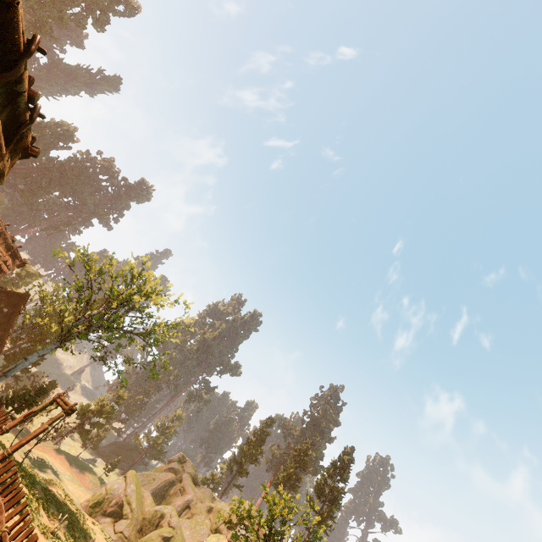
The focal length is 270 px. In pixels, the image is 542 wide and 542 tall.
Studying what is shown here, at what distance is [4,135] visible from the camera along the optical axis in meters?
6.82

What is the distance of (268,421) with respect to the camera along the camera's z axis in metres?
55.1

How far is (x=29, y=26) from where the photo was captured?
1999 inches

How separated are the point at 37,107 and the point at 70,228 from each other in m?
87.4

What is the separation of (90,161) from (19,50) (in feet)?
272

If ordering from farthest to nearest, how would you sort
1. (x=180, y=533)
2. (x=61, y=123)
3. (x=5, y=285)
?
(x=61, y=123) > (x=5, y=285) > (x=180, y=533)

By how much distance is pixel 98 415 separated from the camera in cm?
4488

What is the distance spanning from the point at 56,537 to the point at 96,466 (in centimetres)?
4801

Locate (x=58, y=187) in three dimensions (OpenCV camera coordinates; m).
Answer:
(-52.95, -20.74, 67.38)

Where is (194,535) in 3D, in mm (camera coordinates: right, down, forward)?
(-9607, 33173, 33969)

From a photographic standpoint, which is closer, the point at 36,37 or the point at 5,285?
the point at 36,37

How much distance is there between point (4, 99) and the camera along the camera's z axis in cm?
621

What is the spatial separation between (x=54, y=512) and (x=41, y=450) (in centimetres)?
2716

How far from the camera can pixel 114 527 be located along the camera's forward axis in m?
27.4

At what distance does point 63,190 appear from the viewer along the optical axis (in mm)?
68500

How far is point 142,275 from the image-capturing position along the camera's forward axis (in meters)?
25.0

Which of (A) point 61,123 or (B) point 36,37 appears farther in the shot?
(A) point 61,123

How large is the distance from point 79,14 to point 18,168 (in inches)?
1393

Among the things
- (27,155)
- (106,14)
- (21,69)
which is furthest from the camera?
(106,14)

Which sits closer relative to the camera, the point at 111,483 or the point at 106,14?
the point at 111,483

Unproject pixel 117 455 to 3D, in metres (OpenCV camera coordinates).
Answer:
(-36.34, 43.54, 64.06)

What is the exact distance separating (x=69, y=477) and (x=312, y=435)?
4906cm

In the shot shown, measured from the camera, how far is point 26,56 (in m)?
5.87
